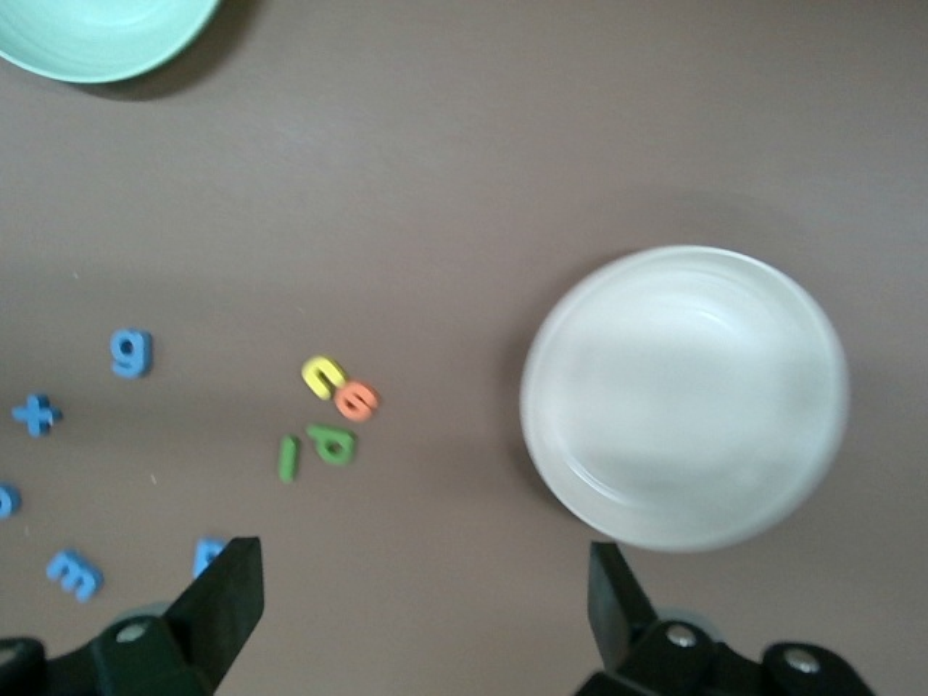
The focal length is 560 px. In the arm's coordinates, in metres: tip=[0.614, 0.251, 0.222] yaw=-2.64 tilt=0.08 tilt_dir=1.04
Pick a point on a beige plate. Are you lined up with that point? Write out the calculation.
Beige plate: pixel (685, 393)
Going straight down, the gripper lands at: (471, 385)
Error right in the picture ≈ 0.144 m
Error up in the picture ≈ -0.005 m
Picture right, in the arm's axes = (cos(yaw), sin(yaw)) = (cos(-2.64), sin(-2.64)) = (-0.877, -0.481)
Picture up, in the arm's axes = (-sin(yaw), cos(yaw)) = (0.481, -0.877)
Move = error right × picture right + error up × picture up = 0.144 × (-0.877, -0.481) + (-0.005) × (0.481, -0.877) = (-0.129, -0.065) m
New position = tip + move = (0.614, 0.251) + (-0.129, -0.065) = (0.485, 0.186) m
Length of the move = √((-0.129)² + (-0.065)²) = 0.144 m
Lined up (within 0.02 m)? 0.144 ≥ 0.02, so no
